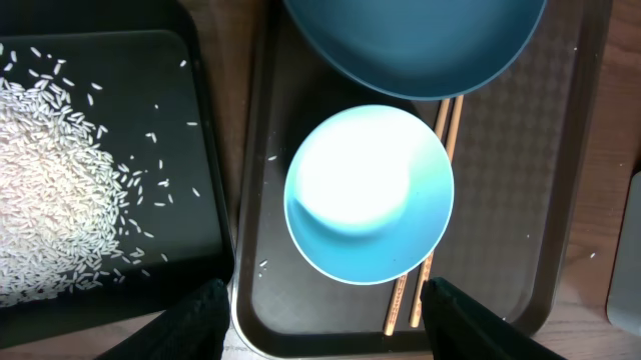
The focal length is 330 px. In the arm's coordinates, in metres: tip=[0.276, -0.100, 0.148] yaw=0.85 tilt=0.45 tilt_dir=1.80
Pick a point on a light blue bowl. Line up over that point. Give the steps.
Light blue bowl: at (368, 199)
Spot straight below the gripper: (266, 206)
Error right in the image ≈ 0.080 m
Error up in the image ≈ 0.003 m
Image right, in the arm's axes = (cos(yaw), sin(yaw)) = (cos(0.85), sin(0.85)) = (0.660, 0.751)
Image up, in the arm's axes = (-sin(yaw), cos(yaw)) = (-0.751, 0.660)
Move = error right × image right + error up × image up = 0.080 × (0.660, 0.751) + 0.003 × (-0.751, 0.660) = (0.051, 0.062) m
Goal = tip + move = (0.276, -0.100) + (0.051, 0.062) = (0.327, -0.038) m
Length of the move = √(0.051² + 0.062²) = 0.080 m
Lined up to begin with (within 0.02 m)? 0.080 ≥ 0.02, so no
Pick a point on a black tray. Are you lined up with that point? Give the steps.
Black tray: at (123, 41)
Spot straight below the gripper: (266, 206)
Error right in the image ≈ -0.091 m
Error up in the image ≈ 0.112 m
Image right, in the arm's axes = (cos(yaw), sin(yaw)) = (cos(0.85), sin(0.85)) = (0.660, 0.751)
Image up, in the arm's axes = (-sin(yaw), cos(yaw)) = (-0.751, 0.660)
Move = error right × image right + error up × image up = -0.091 × (0.660, 0.751) + 0.112 × (-0.751, 0.660) = (-0.144, 0.006) m
Goal = tip + move = (0.276, -0.100) + (-0.144, 0.006) = (0.132, -0.094) m
Length of the move = √((-0.144)² + 0.006²) = 0.144 m
Lined up (within 0.02 m)? 0.144 ≥ 0.02, so no
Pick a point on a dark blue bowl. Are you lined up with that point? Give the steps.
Dark blue bowl: at (424, 49)
Spot straight below the gripper: (266, 206)
Error right in the image ≈ 0.123 m
Error up in the image ≈ 0.121 m
Image right, in the arm's axes = (cos(yaw), sin(yaw)) = (cos(0.85), sin(0.85)) = (0.660, 0.751)
Image up, in the arm's axes = (-sin(yaw), cos(yaw)) = (-0.751, 0.660)
Move = error right × image right + error up × image up = 0.123 × (0.660, 0.751) + 0.121 × (-0.751, 0.660) = (-0.010, 0.172) m
Goal = tip + move = (0.276, -0.100) + (-0.010, 0.172) = (0.266, 0.072) m
Length of the move = √((-0.010)² + 0.172²) = 0.172 m
Lined up (within 0.02 m)? 0.172 ≥ 0.02, so no
